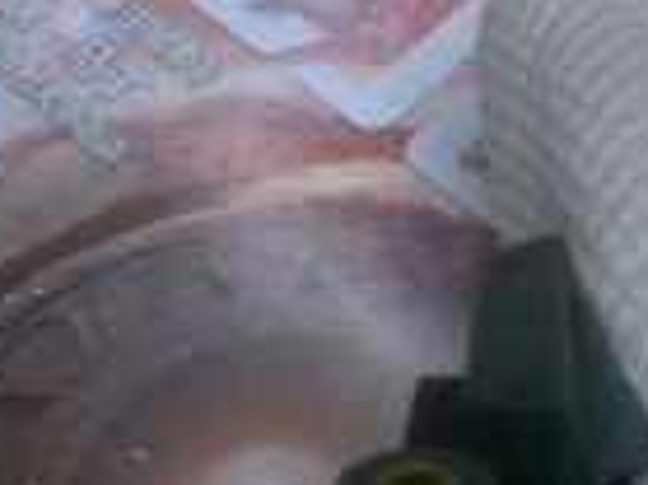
[request] Work out how far the spot at pixel (132, 258) is from the camera's viewpoint. (Unit: cm)
[reply] 14.1
[request] What depth does the camera see the spot at pixel (174, 408) at? (Unit: cm)
[reply] 13.0
[request] Tell me the distance from the viewpoint to the spot at pixel (445, 249). (Unit: cm)
[reply] 13.7
[request] Compute the depth of the spot at pixel (594, 431) in camera coordinates. (Unit: cm)
[reply] 7.7
